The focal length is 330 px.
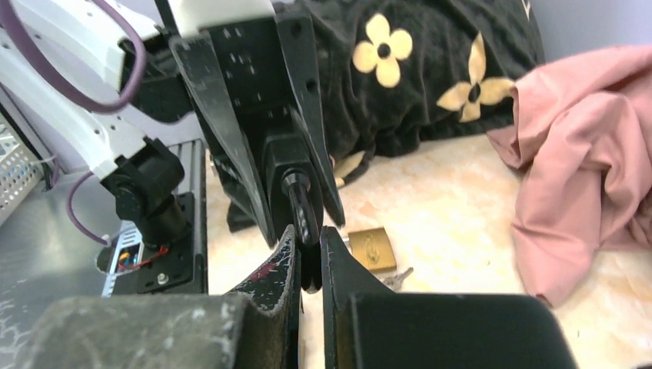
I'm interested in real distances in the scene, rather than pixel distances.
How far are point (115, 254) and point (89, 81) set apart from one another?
9.94 inches

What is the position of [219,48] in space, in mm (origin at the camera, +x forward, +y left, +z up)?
(187, 60, 78)

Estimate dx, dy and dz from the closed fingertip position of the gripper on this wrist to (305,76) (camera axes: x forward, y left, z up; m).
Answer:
(0.045, 0.008, 0.085)

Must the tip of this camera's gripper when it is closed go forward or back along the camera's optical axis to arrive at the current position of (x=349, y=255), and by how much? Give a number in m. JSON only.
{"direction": "back", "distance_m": 0.043}

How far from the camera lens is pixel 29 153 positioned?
642mm

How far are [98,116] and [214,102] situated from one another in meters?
0.28

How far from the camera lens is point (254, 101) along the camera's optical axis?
0.681 ft

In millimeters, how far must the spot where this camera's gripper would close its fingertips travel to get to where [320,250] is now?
30

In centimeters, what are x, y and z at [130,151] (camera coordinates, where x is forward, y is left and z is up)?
(40.0, 23.8, 4.3)

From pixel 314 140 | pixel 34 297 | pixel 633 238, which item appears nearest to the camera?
pixel 314 140

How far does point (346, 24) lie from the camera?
52.7 centimetres

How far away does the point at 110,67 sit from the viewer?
0.29 meters

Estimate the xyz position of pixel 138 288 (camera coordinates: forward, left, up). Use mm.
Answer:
(424, 242, -131)

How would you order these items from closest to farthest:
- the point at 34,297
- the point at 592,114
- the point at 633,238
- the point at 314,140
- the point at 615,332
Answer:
the point at 314,140 → the point at 615,332 → the point at 592,114 → the point at 633,238 → the point at 34,297

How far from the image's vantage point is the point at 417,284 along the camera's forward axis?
0.39m

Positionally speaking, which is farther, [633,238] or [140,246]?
[140,246]

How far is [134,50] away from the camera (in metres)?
0.29

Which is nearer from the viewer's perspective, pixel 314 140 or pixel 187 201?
pixel 314 140

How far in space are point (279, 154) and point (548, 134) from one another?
364 millimetres

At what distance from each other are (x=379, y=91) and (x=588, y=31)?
40.6 centimetres

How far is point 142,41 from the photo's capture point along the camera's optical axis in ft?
0.94

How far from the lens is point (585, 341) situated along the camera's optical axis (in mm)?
319

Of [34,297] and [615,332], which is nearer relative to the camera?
[615,332]

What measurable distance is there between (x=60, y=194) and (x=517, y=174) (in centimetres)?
82.2

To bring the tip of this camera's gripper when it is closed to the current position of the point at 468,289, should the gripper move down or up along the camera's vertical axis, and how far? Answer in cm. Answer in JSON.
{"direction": "down", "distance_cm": 9.7}

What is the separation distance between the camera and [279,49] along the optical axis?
0.642 ft

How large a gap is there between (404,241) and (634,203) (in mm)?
253
